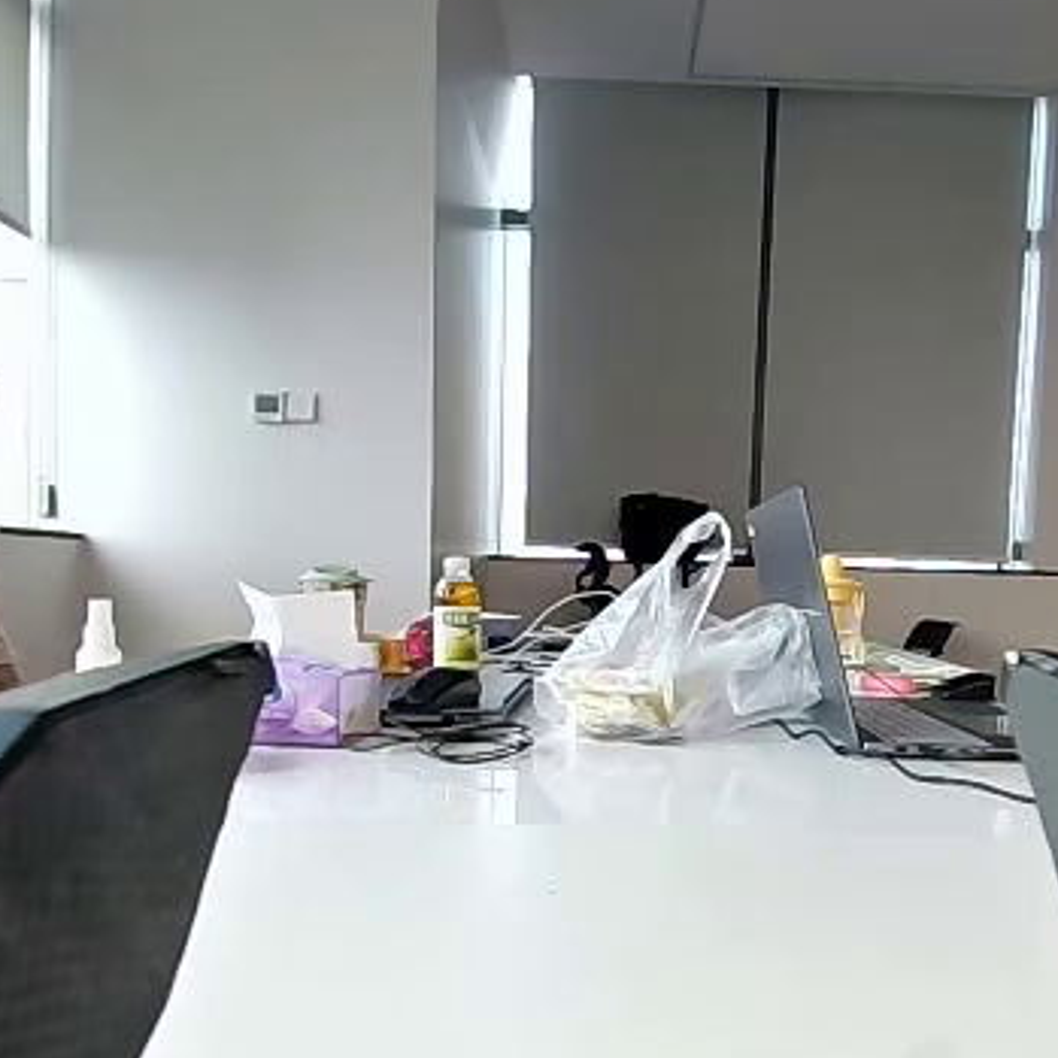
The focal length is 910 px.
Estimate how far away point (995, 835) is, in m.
0.552
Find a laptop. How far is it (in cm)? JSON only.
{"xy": [950, 732], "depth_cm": 86.7}
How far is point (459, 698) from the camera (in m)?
0.884
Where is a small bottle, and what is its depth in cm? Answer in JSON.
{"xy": [459, 598], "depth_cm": 109.2}
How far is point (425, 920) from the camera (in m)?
0.389
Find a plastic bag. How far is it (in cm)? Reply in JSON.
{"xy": [647, 674], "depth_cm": 86.0}
